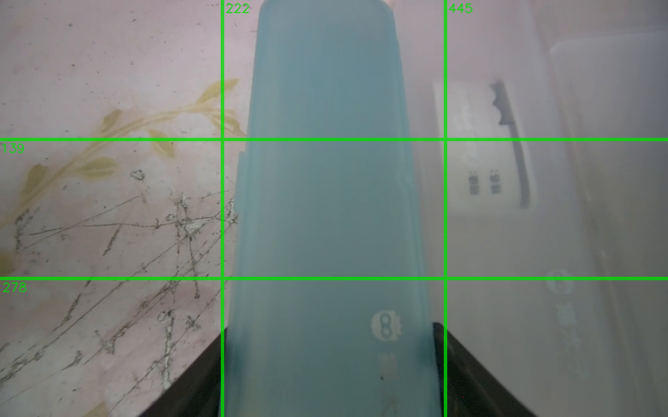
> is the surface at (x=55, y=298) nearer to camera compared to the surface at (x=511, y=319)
Nope.
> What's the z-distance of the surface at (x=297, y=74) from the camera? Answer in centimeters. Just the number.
11.8
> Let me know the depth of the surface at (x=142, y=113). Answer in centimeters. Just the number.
15.5
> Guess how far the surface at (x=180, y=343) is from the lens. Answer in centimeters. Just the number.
12.3
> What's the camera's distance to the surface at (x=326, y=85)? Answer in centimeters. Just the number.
11.6
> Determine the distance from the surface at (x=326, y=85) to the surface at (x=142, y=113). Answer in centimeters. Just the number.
12.9
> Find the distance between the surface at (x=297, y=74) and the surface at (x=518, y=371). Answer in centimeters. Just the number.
16.8
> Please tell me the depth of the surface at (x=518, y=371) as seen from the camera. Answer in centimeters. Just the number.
10.8
